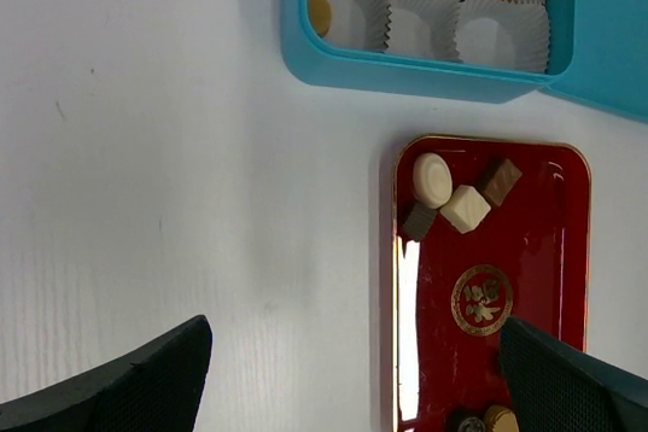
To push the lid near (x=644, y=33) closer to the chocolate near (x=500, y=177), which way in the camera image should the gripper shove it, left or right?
left
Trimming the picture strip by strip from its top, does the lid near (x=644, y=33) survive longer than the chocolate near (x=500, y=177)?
no
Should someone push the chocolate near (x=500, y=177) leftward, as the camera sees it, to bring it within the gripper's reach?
yes
